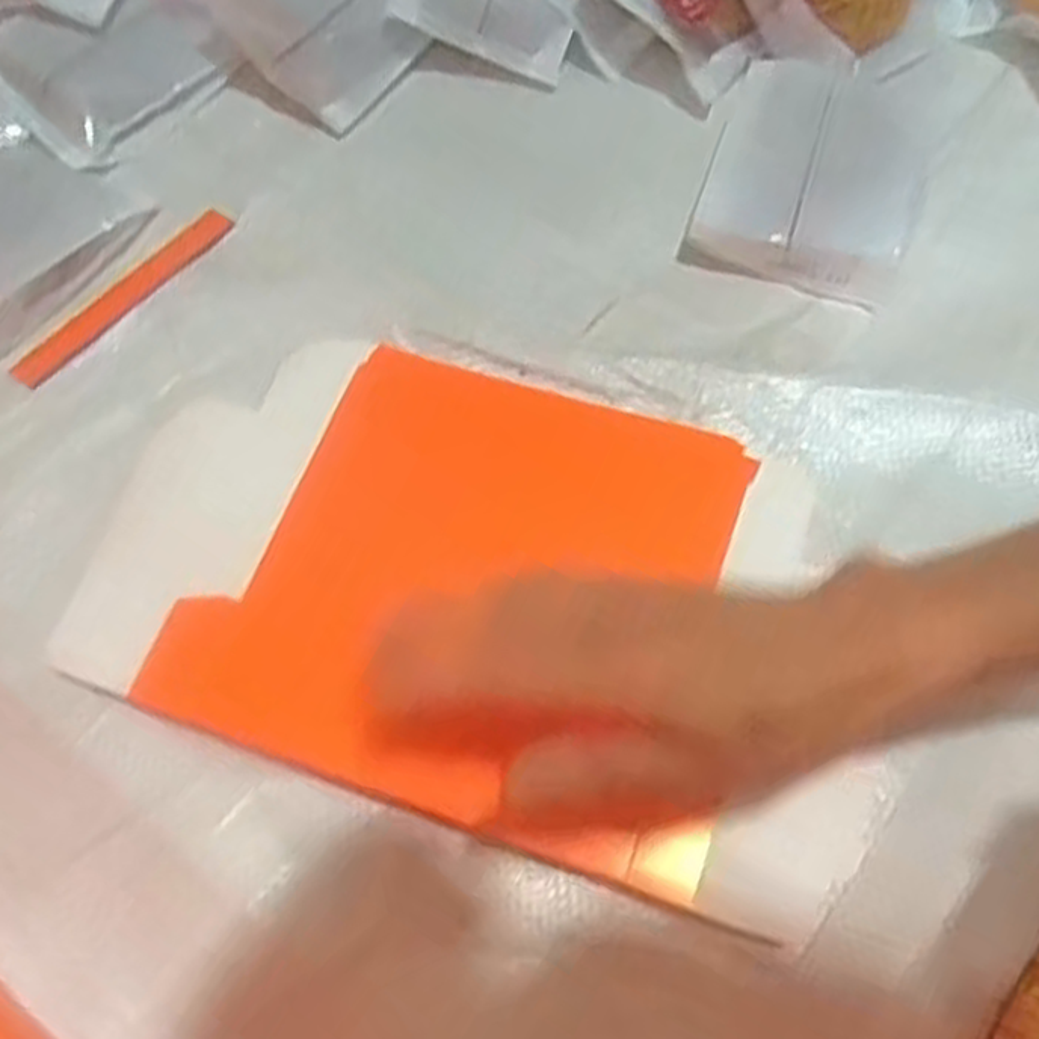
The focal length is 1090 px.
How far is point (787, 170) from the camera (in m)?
0.473
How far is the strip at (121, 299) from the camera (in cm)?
48.6
